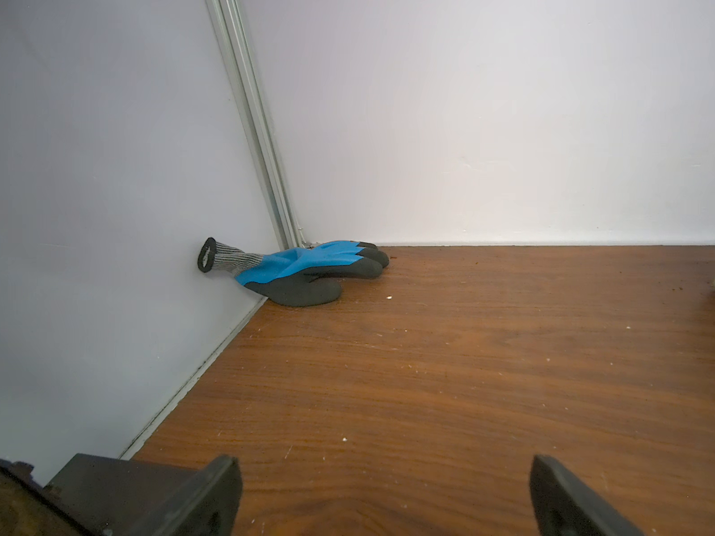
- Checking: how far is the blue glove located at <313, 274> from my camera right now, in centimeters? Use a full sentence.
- The range from the camera to the blue glove located at <313, 274> is 40 cm.
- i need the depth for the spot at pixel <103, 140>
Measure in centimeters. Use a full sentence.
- The camera sees the spot at pixel <103, 140> at a depth of 28 cm.
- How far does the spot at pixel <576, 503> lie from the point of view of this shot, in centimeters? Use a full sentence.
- The spot at pixel <576, 503> appears at a camera distance of 6 cm.
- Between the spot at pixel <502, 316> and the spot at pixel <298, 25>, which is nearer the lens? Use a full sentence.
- Depth-wise, of the spot at pixel <298, 25> and the spot at pixel <502, 316>, the nearer is the spot at pixel <502, 316>.
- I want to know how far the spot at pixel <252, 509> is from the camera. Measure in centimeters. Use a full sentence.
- The distance between the lens and the spot at pixel <252, 509> is 19 cm.
